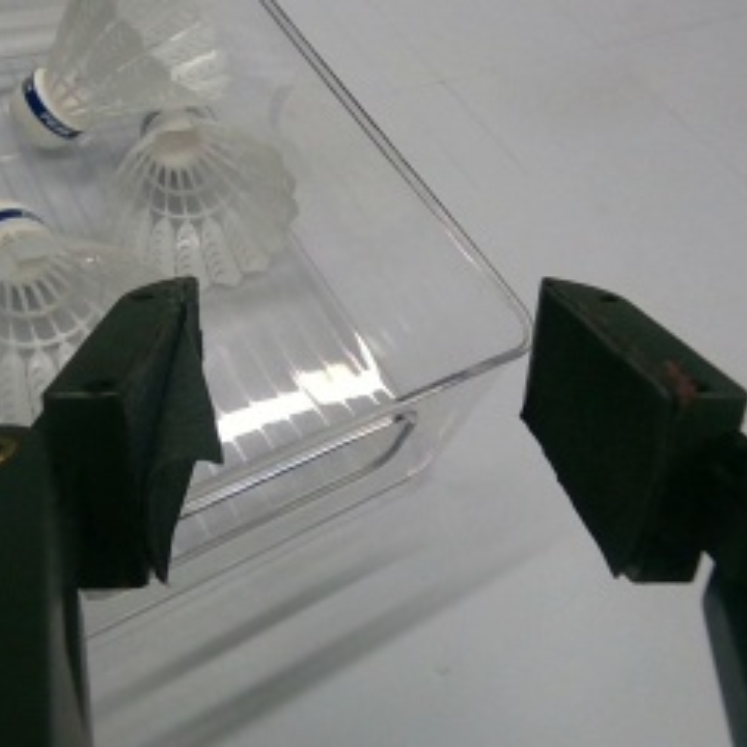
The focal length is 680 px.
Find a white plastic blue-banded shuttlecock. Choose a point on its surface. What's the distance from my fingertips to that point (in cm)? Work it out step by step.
Where the fingertips would meet: at (364, 345), depth ≈ 10.8 cm
White plastic blue-banded shuttlecock: at (203, 185), depth ≈ 25.3 cm
Ahead = object depth − fingertip depth = 25.3 − 10.8 = 14.5 cm
Right of the fingertips ≈ -5.3 cm
Down from the fingertips ≈ -6.6 cm
Total distance = √(ahead² + right² + down²) = √(14.5² + (-5.3)² + (-6.6)²) = 16.8 cm
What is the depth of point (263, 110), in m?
0.309
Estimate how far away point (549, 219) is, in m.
0.308
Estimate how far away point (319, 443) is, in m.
0.146
